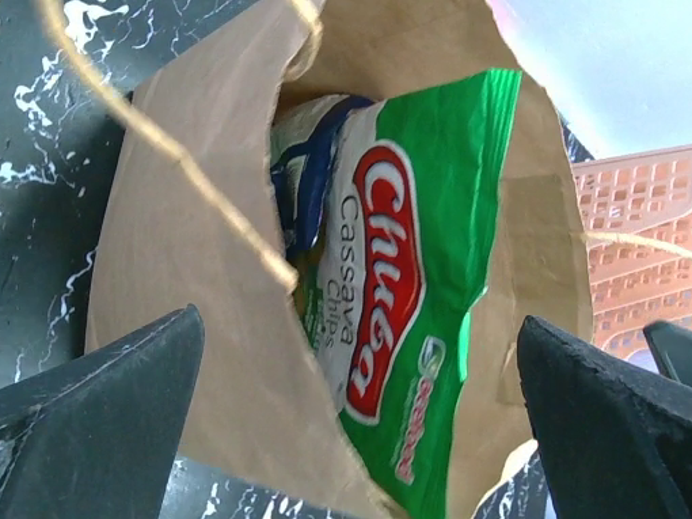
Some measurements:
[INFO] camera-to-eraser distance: no eraser in this image
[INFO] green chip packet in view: Y
